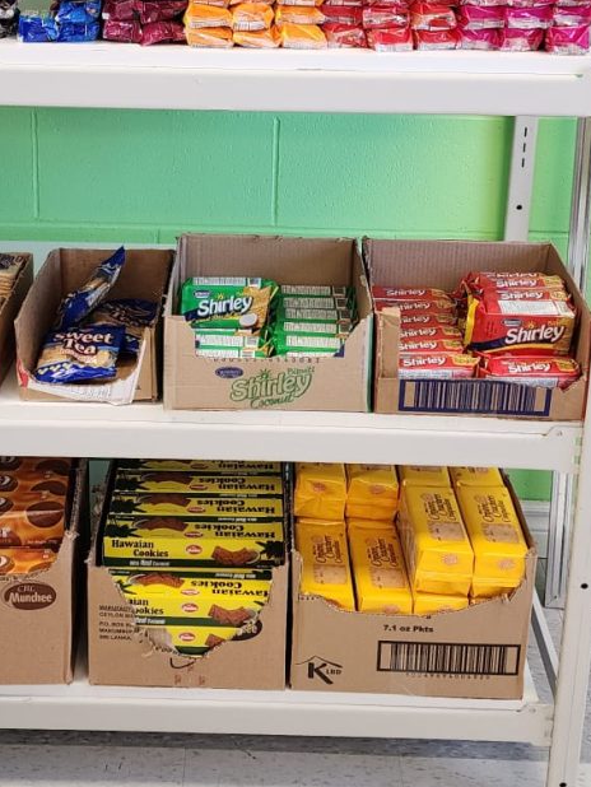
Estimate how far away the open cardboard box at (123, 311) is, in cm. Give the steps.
Endpoints: (15, 325), (161, 325)
Physical span ≈ 24.8 cm
Apparent span = 161 - 15 = 146 px
Focal length ≈ 1440 px
Depth = focal length · physical span / apparent span = 1440 · 24.8 / 146 = 244.6 cm
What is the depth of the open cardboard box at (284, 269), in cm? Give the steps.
Endpoints: (162, 325), (372, 325)
Physical span ≈ 32.4 cm
Apparent span = 372 - 162 = 210 px
Depth = focal length · physical span / apparent span = 1440 · 32.4 / 210 = 222.2 cm
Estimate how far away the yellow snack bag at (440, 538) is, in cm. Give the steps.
Endpoints: (422, 473), (447, 599)
Physical span ≈ 20.6 cm
Apparent span = √((447 - 422)² + (599 - 473)²) = 128 px
Depth = focal length · physical span / apparent span = 1440 · 20.6 / 128 = 231.8 cm
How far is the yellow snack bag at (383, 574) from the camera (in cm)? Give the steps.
Endpoints: (372, 521), (385, 615)
Physical span ≈ 15.5 cm
Apparent span = √((385 - 372)² + (615 - 521)²) = 95 px
Depth = focal length · physical span / apparent span = 1440 · 15.5 / 95 = 234.9 cm
